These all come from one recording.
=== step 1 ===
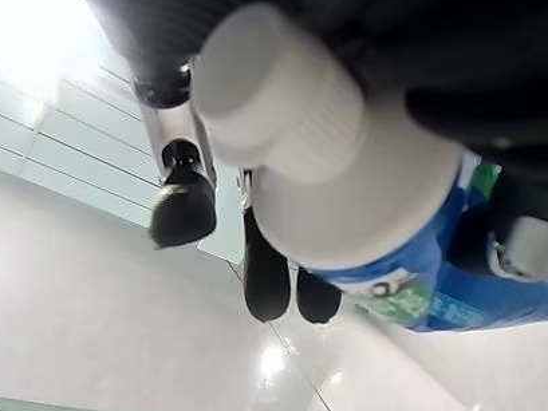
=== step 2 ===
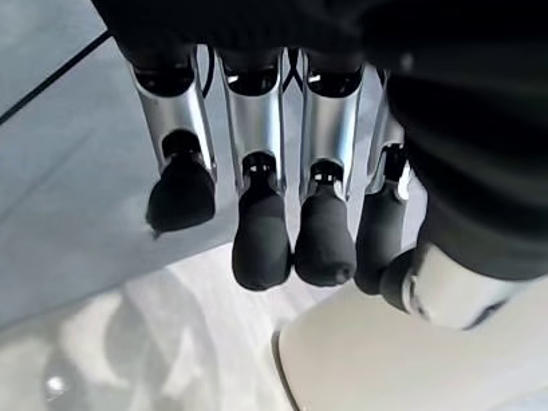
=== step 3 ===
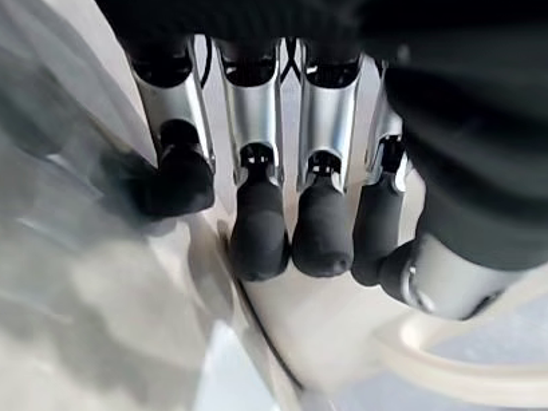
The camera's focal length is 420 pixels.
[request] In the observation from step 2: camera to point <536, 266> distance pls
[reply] 0.075 metres
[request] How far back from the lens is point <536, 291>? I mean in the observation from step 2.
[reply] 0.163 metres
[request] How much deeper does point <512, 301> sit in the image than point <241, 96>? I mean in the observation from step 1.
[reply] 0.063 metres
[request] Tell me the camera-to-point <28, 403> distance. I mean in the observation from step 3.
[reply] 0.051 metres
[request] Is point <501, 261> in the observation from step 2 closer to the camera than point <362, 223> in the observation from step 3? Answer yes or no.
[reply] yes
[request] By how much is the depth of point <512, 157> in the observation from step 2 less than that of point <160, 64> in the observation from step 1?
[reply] 0.042 metres
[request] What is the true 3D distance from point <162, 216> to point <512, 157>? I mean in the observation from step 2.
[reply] 0.099 metres
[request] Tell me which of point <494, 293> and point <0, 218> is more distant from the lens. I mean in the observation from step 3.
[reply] point <494, 293>
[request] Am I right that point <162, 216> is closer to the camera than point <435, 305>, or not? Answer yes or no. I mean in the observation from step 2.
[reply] no
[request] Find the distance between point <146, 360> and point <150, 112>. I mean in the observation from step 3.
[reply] 0.068 metres
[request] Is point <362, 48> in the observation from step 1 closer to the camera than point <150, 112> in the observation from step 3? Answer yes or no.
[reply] yes
